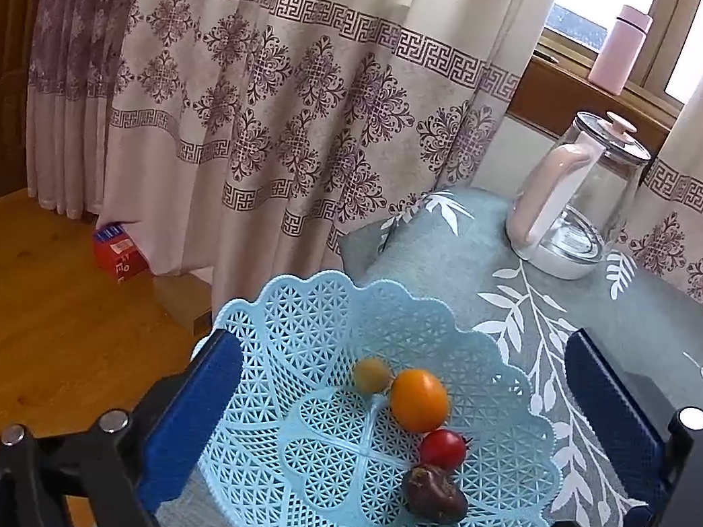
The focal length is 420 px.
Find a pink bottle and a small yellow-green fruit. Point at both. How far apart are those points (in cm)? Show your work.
Pink bottle: at (621, 48), depth: about 59.3 cm
Small yellow-green fruit: at (371, 374), depth: about 25.9 cm
Gap in the image plane: about 55.8 cm
Depth gap = 59.3 - 25.9 = 33.4 cm
Straight-line distance = sqrt(gap in the image plane^2 + depth gap^2) = sqrt(55.8^2 + 33.4^2) = 65.0 cm
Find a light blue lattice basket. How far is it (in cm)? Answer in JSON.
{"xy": [297, 350], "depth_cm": 25.8}
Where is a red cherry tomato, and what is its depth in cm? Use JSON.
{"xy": [442, 447], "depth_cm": 22.7}
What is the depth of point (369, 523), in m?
0.18
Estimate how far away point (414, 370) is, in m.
0.26
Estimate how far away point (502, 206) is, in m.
0.61
